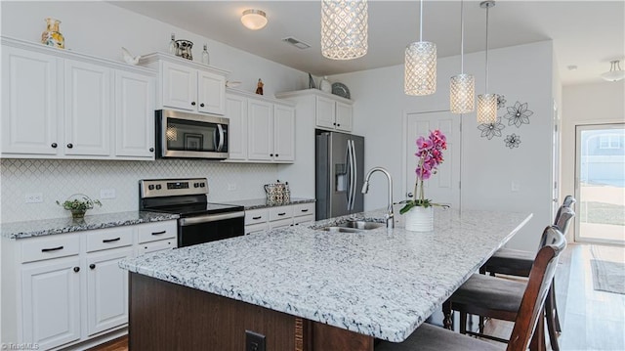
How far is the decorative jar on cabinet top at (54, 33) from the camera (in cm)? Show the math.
Opposite edges: (53, 18), (53, 46)
True size: about 20.4 cm
Apparent size = 46 - 18 = 28 px
Focal length: about 390 px
Distance = focal length * true size / apparent size = 390 * 20.4 / 28 = 284.1 cm
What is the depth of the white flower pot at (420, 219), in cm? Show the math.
Opposite edges: (404, 219), (433, 219)
True size: about 17.0 cm
Apparent size = 433 - 404 = 29 px
Distance = focal length * true size / apparent size = 390 * 17.0 / 29 = 228.6 cm
